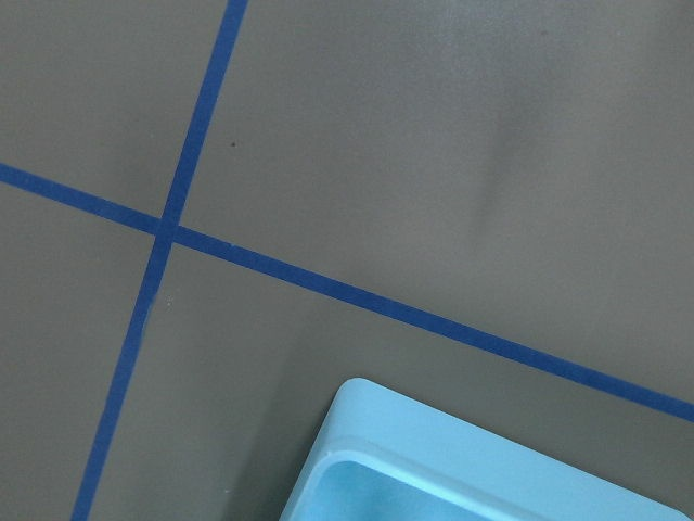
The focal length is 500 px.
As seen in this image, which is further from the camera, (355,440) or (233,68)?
(233,68)

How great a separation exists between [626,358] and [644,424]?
4.3cm

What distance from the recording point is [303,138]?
289 millimetres

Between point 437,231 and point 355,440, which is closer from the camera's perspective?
point 355,440

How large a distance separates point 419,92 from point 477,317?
135 millimetres

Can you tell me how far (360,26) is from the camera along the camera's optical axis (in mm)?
280

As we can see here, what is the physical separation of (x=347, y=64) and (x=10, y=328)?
262 millimetres

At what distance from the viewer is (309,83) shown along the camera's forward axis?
28.5 centimetres

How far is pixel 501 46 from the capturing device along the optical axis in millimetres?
278

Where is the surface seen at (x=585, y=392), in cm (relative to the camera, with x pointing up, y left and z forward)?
(-8.0, -14.3, 30.0)

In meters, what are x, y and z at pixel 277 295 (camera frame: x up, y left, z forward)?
(-0.022, 0.042, 0.301)

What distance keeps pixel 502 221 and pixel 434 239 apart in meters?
0.040

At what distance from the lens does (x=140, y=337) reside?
30.8cm

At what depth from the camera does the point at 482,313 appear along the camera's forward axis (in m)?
0.297

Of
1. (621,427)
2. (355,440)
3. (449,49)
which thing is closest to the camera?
(355,440)

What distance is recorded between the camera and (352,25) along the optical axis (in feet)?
0.919

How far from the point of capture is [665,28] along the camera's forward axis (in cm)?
27.4

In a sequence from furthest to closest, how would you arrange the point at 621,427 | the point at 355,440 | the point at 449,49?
the point at 621,427 > the point at 449,49 > the point at 355,440

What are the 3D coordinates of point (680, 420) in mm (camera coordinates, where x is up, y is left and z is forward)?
(-97, -200, 299)

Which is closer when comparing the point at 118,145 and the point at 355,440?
the point at 355,440

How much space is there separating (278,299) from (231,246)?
0.042m

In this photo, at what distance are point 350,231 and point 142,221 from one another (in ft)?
0.409

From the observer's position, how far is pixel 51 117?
0.293m
